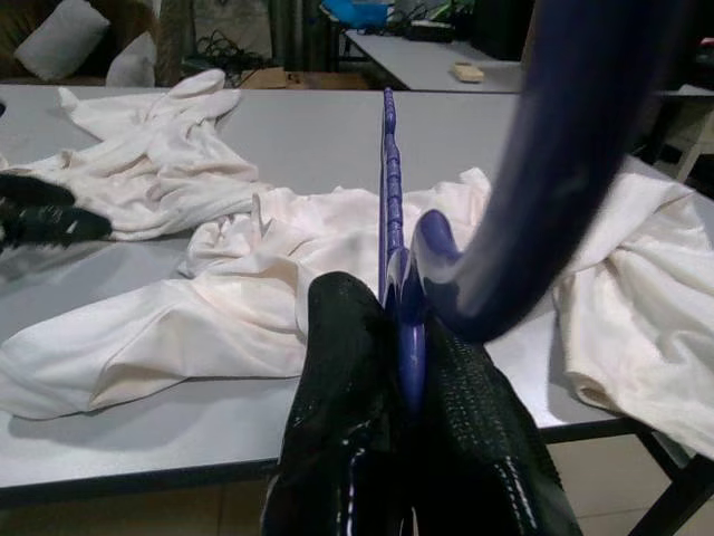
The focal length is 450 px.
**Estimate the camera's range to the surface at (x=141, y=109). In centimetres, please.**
Somewhere near 62.7 centimetres.

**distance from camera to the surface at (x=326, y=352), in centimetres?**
About 6.8 centimetres.

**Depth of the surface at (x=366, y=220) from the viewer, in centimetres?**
Roughly 38.3 centimetres from the viewpoint.

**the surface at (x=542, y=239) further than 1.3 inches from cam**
yes

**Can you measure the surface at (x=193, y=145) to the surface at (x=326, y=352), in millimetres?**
roughly 487 millimetres

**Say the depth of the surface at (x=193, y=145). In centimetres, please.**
Maybe 49.9 centimetres.

